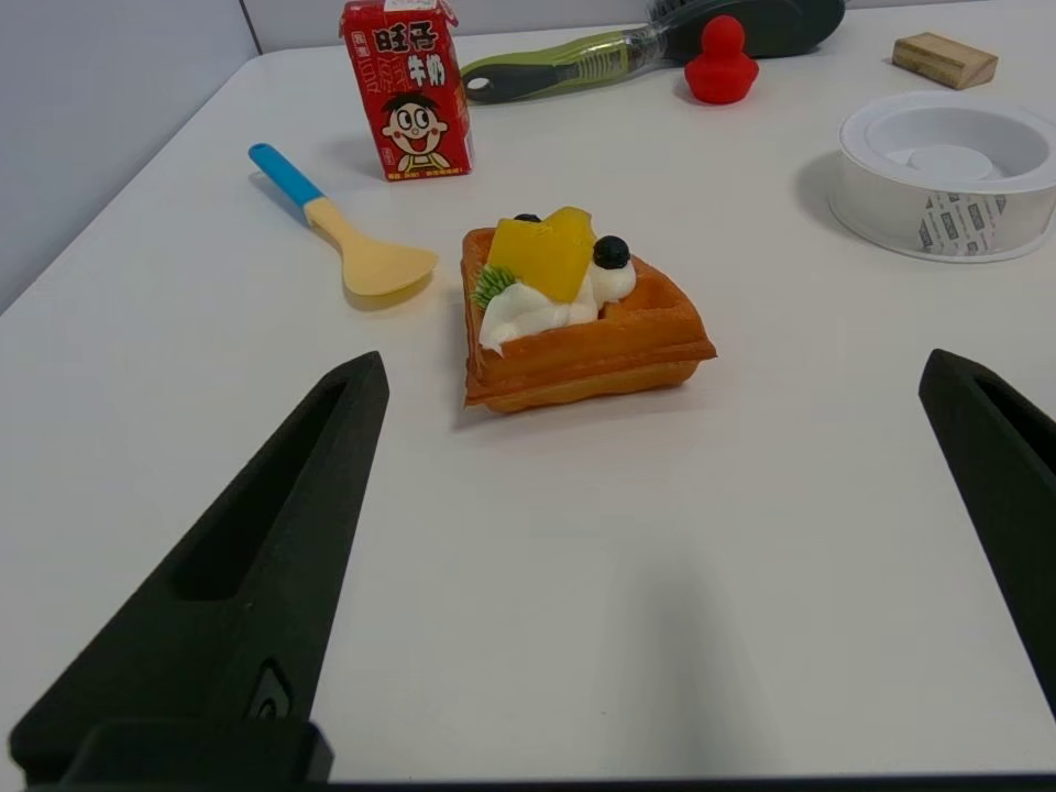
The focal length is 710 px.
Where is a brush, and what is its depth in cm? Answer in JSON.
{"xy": [562, 73], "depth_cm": 45.9}
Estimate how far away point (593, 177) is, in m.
0.387
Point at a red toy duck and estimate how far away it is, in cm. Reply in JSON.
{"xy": [718, 73], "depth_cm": 43.6}
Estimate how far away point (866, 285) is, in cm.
29.8
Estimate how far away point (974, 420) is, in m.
0.105
